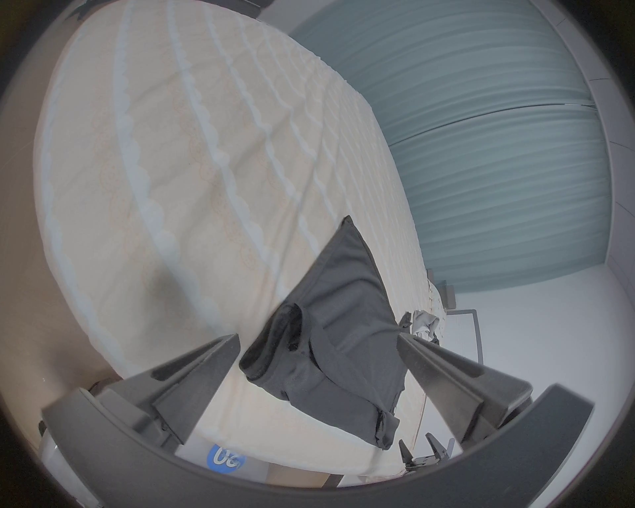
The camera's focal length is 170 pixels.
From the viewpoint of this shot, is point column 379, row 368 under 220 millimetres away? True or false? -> False
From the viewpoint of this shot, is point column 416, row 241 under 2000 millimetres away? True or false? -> True
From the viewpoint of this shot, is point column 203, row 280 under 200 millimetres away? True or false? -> True
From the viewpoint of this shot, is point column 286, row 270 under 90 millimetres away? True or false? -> False
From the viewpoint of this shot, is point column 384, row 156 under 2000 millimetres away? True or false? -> True
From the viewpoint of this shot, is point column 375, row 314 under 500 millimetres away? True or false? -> True
